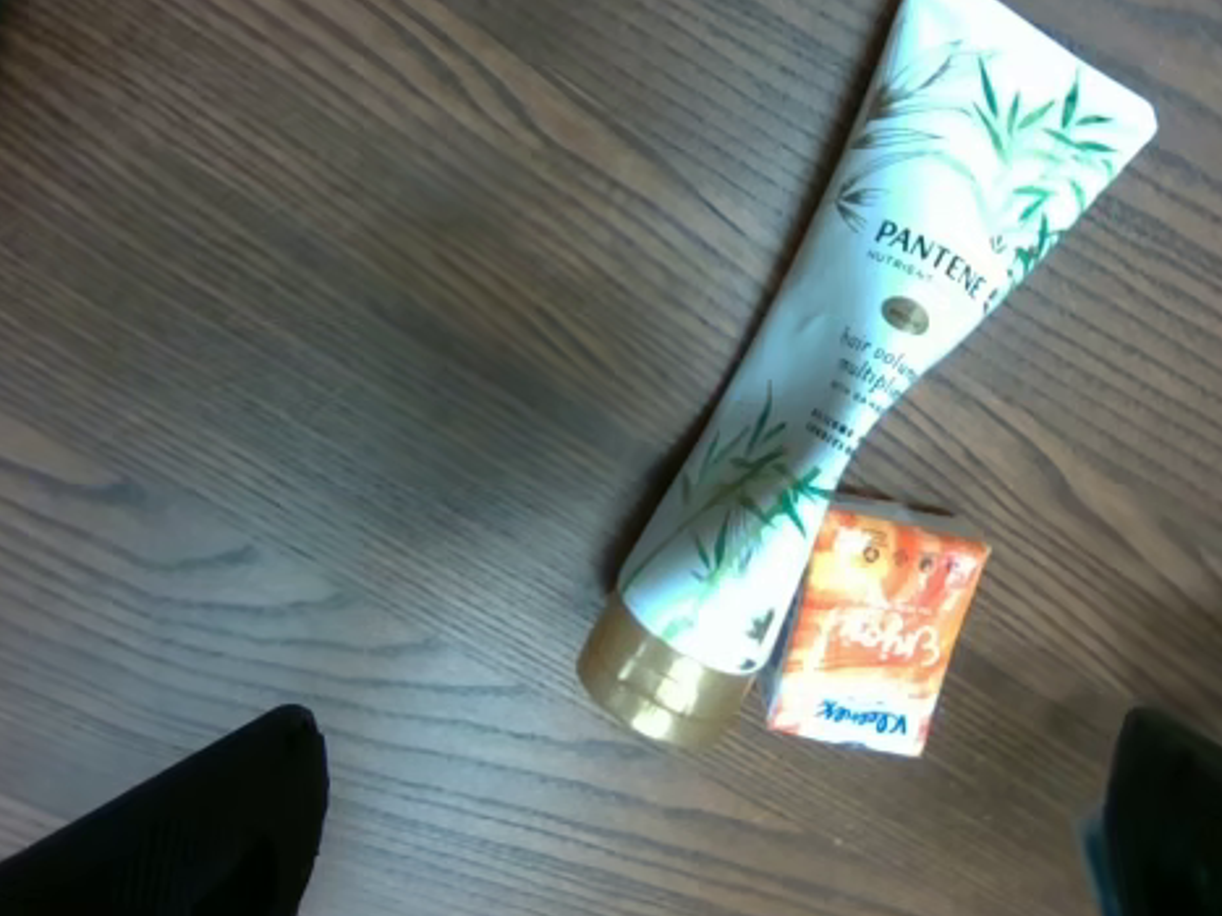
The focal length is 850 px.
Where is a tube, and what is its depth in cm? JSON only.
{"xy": [998, 129], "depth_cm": 21.2}
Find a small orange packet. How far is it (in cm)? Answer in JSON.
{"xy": [898, 558], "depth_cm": 24.8}
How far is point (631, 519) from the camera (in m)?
0.266
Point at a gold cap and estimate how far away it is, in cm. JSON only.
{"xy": [679, 700], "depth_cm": 22.8}
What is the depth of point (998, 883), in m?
0.326
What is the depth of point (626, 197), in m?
0.236
